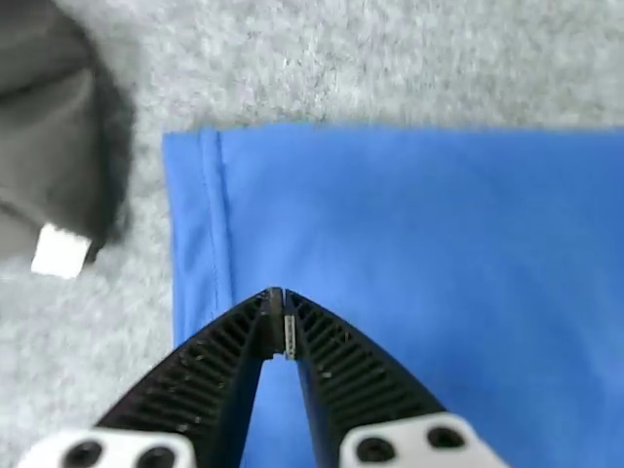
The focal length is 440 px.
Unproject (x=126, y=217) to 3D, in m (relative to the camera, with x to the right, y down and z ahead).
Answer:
(-0.064, -0.004, 0.163)

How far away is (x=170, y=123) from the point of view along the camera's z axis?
15.8 cm

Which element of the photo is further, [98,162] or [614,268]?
[614,268]

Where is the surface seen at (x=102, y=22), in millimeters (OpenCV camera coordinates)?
(-67, -70, 151)

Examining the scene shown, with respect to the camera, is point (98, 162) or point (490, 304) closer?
point (98, 162)

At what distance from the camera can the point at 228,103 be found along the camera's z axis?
0.157 m

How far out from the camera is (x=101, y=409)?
178 mm

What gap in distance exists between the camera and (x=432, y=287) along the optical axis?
0.170m

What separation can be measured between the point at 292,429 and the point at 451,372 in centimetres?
6.8

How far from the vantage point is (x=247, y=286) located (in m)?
0.169

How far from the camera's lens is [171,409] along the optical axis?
8.3 cm

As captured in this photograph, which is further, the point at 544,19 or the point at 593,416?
the point at 593,416

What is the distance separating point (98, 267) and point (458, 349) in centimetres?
14.2

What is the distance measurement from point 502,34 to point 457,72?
0.064 ft

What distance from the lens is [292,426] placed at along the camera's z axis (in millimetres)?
180

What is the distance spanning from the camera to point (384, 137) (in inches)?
6.27

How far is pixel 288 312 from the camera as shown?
0.123 m

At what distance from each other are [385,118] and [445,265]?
0.060 metres

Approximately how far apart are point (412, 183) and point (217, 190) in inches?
2.81

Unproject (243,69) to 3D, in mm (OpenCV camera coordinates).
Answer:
(-20, -55, 155)

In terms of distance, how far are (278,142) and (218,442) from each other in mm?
106
